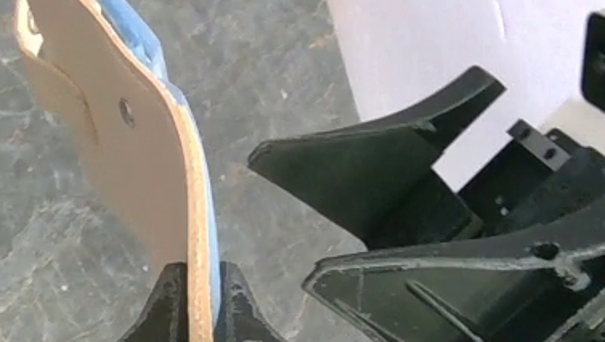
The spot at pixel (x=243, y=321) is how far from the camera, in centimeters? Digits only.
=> 10.6
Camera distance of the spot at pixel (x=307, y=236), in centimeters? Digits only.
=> 65.8
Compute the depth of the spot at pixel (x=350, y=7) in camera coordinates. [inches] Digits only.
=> 32.6
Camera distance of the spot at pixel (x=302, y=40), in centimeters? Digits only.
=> 73.5
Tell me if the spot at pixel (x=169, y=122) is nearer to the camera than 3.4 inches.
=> No
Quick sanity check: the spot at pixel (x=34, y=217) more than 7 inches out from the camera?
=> Yes
